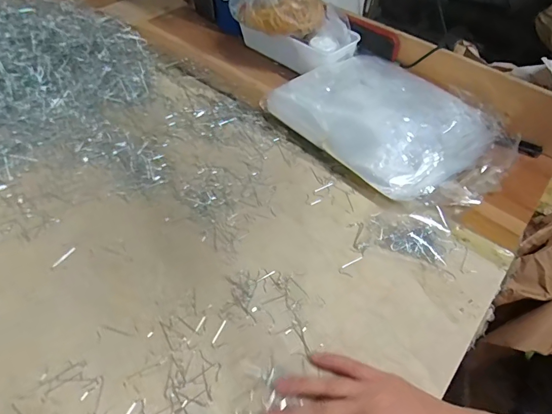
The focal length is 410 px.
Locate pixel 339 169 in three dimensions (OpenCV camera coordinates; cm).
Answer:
(8.4, -4.9, 51.7)

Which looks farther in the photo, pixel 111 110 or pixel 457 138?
pixel 111 110

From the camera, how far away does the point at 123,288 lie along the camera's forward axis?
0.423 m

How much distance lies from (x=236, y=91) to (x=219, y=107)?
4.7 cm

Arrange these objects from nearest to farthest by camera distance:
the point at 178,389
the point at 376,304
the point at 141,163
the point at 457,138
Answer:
the point at 178,389, the point at 376,304, the point at 457,138, the point at 141,163

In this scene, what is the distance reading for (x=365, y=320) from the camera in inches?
15.42

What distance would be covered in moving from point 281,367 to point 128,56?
0.533 meters

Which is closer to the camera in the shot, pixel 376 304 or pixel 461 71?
pixel 376 304

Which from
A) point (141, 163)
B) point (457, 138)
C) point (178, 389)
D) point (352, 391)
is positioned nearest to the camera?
point (352, 391)

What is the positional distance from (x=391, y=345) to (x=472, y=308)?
0.324ft

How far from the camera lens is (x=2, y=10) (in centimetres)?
55.8

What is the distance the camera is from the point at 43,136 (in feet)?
1.825

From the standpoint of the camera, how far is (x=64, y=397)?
360 millimetres

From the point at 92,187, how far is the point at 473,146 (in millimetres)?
469

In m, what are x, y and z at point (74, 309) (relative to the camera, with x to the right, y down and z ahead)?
(-0.184, 0.095, 0.411)

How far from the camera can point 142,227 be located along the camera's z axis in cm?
46.9

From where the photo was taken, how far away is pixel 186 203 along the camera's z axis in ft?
1.599

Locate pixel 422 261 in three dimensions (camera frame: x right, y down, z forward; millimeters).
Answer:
(162, 60, 428)

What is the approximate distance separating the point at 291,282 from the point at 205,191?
0.159m

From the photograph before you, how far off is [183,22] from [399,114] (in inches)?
18.69

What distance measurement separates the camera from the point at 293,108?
0.565 metres

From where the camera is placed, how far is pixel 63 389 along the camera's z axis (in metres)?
0.364

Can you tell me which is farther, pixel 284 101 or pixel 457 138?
pixel 284 101
